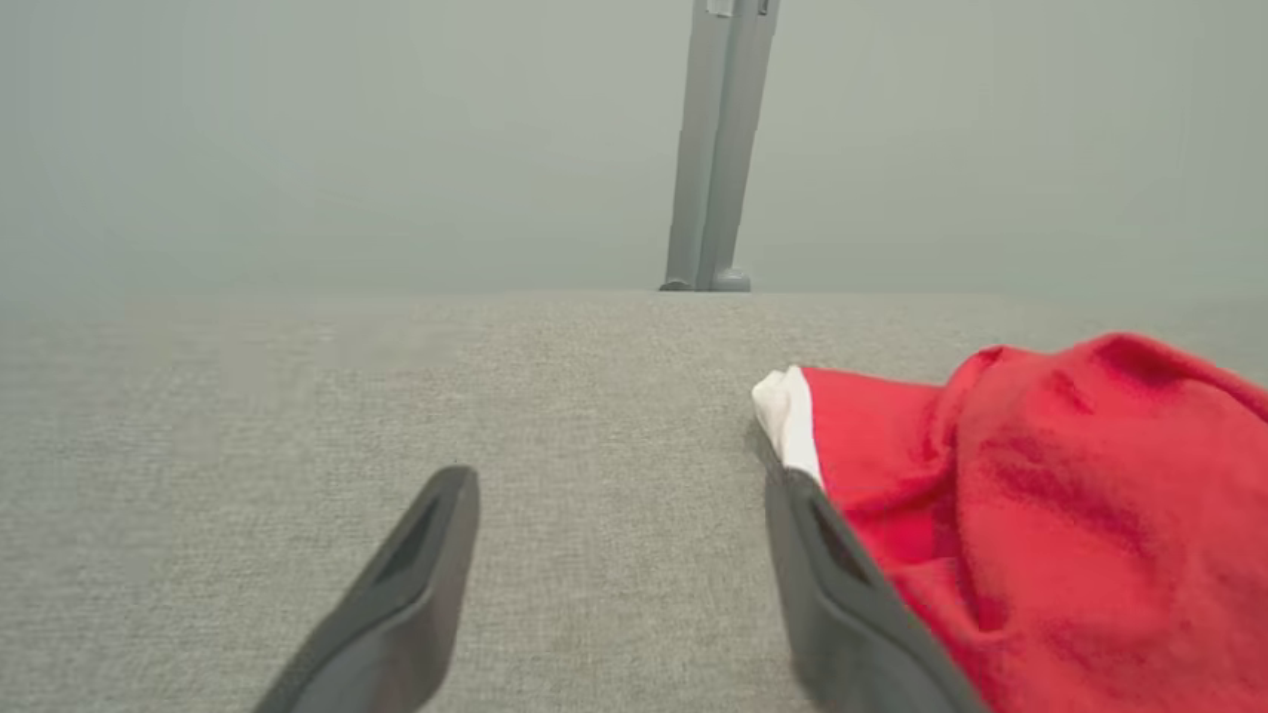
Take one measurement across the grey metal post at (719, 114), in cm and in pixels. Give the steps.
Real span ~ 6.7 cm
Edge pixels: (683, 110), (757, 119)
Span in pixels = sqrt((757 - 683)**2 + (119 - 110)**2) = 75 px
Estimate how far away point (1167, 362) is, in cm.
18.3
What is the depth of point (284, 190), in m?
0.61
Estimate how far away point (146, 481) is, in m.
0.24
